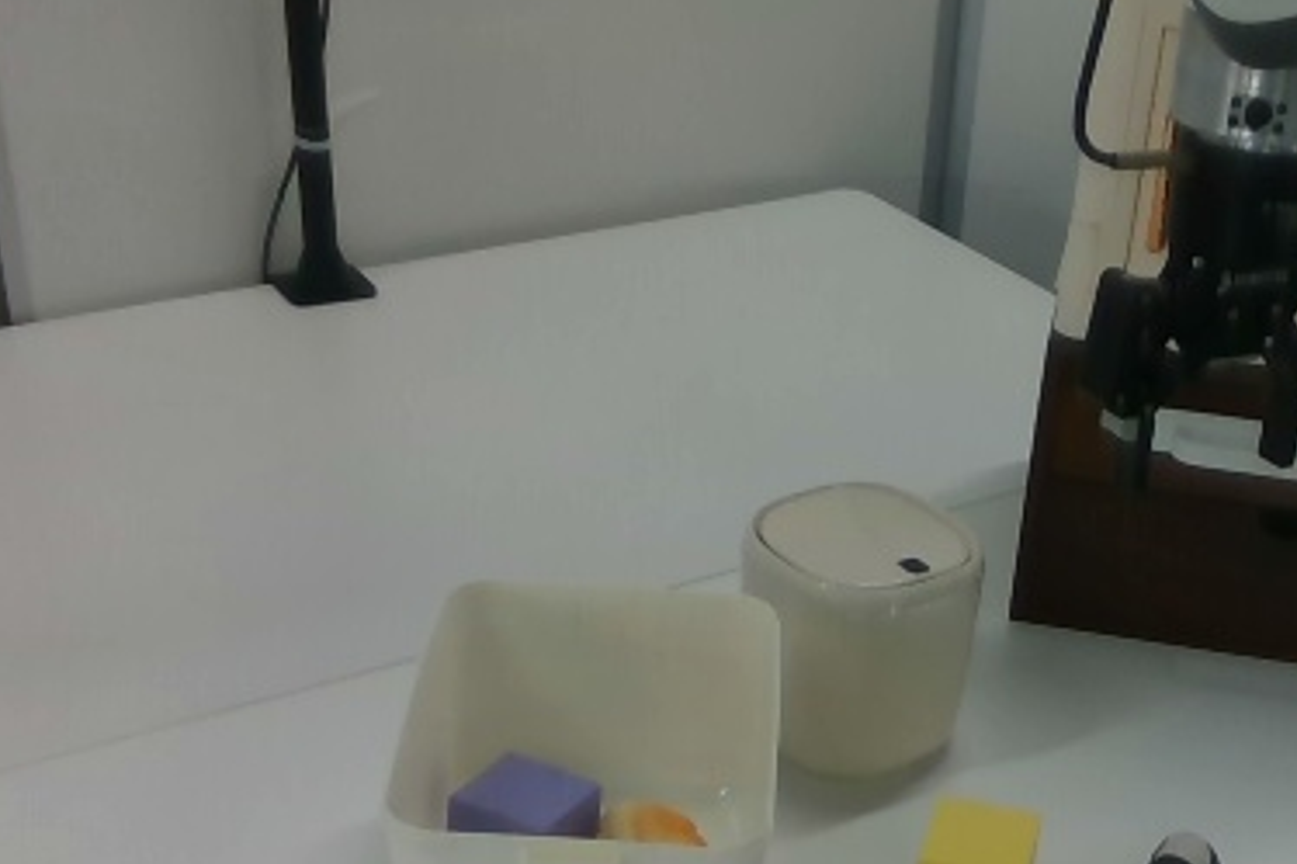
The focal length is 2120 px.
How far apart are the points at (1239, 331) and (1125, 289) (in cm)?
6.9
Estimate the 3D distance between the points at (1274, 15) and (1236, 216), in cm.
16.9
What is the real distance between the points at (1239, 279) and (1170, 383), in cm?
5.7
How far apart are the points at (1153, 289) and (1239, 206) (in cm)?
5.4
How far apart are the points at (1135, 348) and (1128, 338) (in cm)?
0.7
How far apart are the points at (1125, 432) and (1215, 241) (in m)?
0.10
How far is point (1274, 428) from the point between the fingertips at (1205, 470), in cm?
4.6
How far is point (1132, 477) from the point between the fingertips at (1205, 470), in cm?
5.0
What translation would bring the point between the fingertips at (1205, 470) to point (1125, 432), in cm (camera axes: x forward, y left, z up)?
-4.3, 4.4, 1.3
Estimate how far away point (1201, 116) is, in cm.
93.2
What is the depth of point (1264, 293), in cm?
99.2
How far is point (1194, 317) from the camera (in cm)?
98.0
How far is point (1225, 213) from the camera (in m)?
0.95
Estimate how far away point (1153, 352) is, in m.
1.00
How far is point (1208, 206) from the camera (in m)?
0.95
